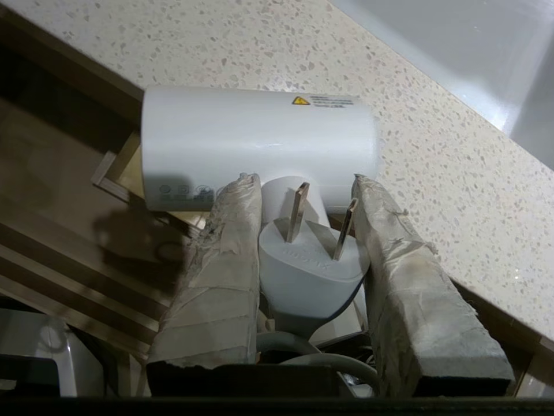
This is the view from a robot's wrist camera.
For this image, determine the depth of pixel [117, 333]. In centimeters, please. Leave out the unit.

57.9

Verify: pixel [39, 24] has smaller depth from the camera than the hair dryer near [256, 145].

No

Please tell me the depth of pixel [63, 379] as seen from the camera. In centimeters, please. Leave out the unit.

72.3

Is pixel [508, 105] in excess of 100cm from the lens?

No

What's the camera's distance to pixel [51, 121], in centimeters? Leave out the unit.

73.1

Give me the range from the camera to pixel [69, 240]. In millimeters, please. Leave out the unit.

743

